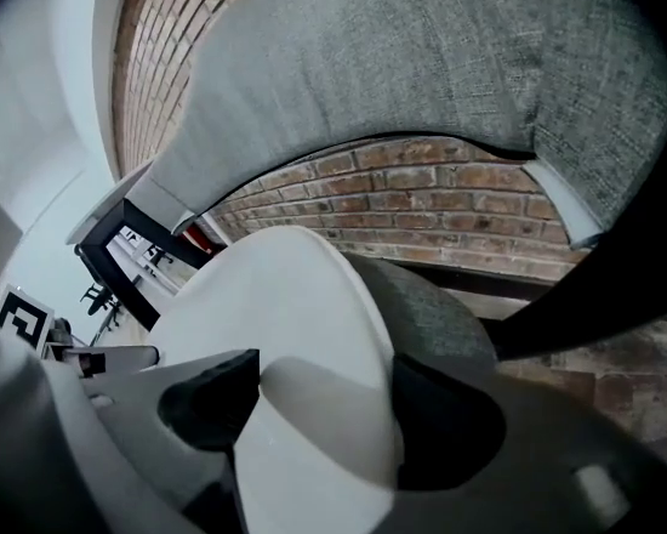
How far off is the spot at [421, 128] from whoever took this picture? 116mm
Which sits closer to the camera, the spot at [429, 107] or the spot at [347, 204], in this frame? the spot at [429, 107]
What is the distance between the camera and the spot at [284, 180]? 528mm
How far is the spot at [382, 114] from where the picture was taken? 131mm
